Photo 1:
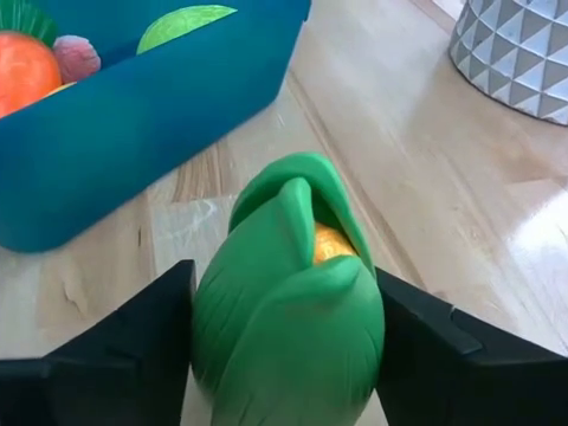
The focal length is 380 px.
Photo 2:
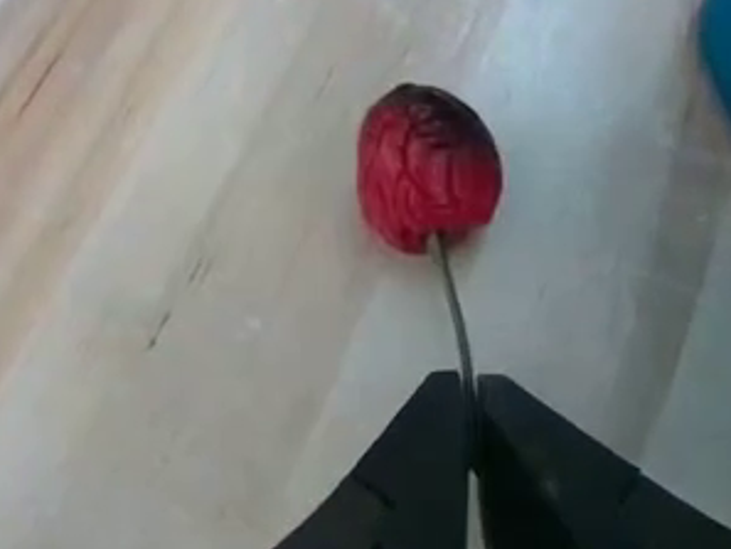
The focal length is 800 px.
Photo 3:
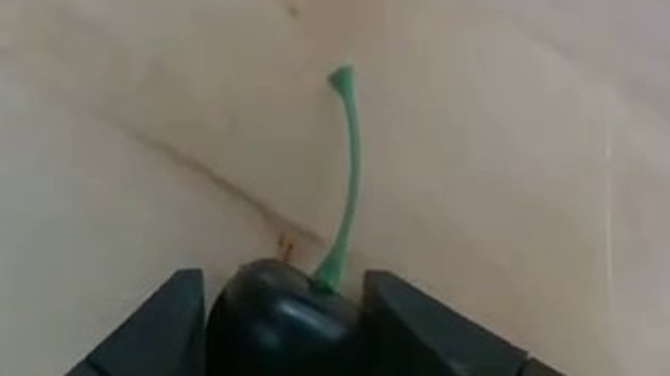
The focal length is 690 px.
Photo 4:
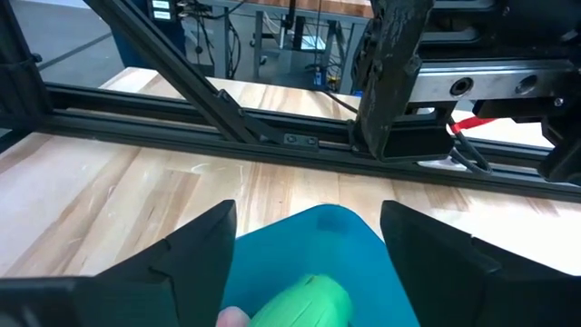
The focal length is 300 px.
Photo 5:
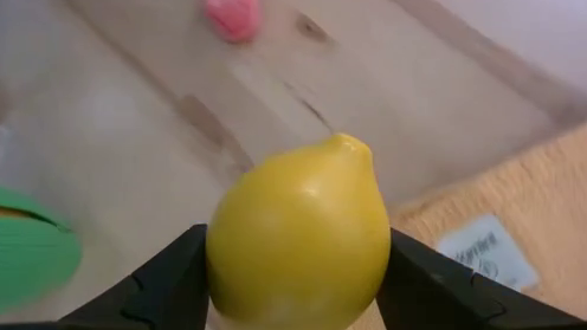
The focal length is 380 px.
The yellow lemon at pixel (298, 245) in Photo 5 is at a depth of 8.1 cm.
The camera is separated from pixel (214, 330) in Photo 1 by 7.7 cm.
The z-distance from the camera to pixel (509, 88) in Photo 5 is 17.1 cm.
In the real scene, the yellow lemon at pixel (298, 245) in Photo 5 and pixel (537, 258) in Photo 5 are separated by 11.5 cm, point to point.
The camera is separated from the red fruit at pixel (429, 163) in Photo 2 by 11.2 cm.
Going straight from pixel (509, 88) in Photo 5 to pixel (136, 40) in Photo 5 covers 17.5 cm.
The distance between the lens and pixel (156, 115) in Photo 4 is 33.0 cm.
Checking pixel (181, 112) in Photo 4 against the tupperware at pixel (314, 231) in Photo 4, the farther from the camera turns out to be pixel (181, 112) in Photo 4.
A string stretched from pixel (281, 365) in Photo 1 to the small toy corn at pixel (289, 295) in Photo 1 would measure 1.4 cm.
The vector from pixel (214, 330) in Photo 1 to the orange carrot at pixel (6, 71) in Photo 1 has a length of 14.4 cm.
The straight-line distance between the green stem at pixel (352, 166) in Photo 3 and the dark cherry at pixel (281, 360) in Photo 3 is 3.5 cm.
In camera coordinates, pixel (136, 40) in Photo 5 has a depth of 19.1 cm.
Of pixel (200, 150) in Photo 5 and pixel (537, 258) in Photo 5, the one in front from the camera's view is pixel (537, 258) in Photo 5.
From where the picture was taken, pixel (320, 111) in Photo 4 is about 39.9 cm away.
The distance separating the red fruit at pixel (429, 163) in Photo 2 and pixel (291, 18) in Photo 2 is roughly 4.2 cm.
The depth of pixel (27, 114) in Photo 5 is 18.9 cm.
